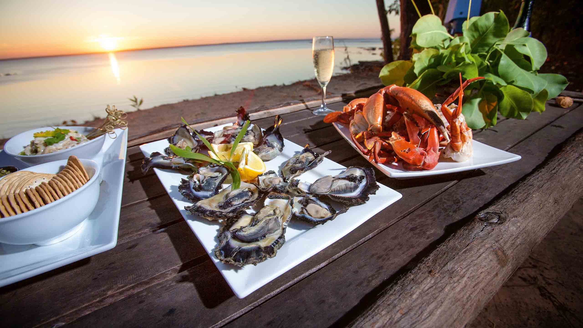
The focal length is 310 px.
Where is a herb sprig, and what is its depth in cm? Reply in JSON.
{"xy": [212, 160], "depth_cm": 41.4}
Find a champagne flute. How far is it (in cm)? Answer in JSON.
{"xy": [323, 66], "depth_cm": 88.8}
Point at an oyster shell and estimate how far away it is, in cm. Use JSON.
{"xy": [341, 186], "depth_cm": 38.6}
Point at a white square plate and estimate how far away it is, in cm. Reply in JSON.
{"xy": [295, 229], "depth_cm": 34.5}
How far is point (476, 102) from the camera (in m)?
0.637
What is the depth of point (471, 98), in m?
0.640
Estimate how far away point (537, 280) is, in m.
0.727
